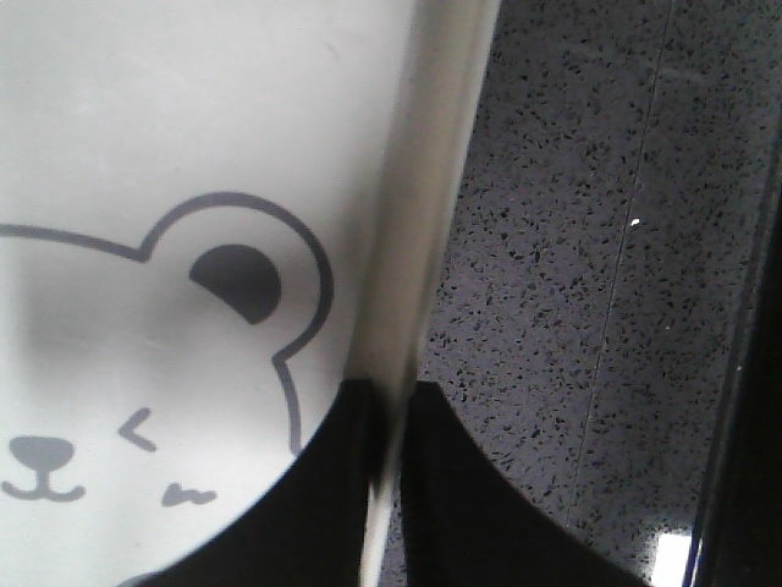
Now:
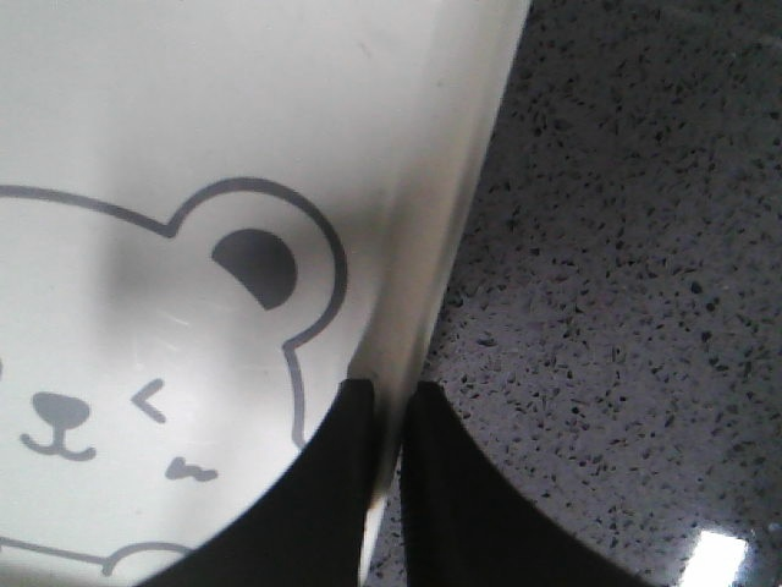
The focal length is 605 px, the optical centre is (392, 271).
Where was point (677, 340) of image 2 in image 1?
[487, 240]
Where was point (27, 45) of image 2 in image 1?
out of view
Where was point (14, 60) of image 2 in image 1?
out of view
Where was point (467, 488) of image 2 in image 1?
on the gripper
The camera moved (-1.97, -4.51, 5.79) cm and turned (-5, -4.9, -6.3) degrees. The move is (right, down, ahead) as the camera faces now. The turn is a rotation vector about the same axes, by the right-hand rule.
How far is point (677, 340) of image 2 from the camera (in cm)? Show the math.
Same point in image 1: (487, 240)
Lens distortion: small
Corrected for the turn = (487, 240) rotated by (5, 4.9, 6.3) degrees = (548, 200)
Shift in y = 200 − 340 = -140 px
Pixels from centre = 200 − 271 = -71 px
Depth = (focal length × move down − pixels from centre × move ahead) ÷ shift = (605 × (-4.51) − (-71) × 5.79) ÷ (-140) = (-2728.55 − (-411.09)) ÷ (-140) = -2317.46 ÷ (-140) = 16.6 cm
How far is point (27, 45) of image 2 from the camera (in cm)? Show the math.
Same point in image 1: out of view, so can't triangulate
Depth ≈ 11.2 cm
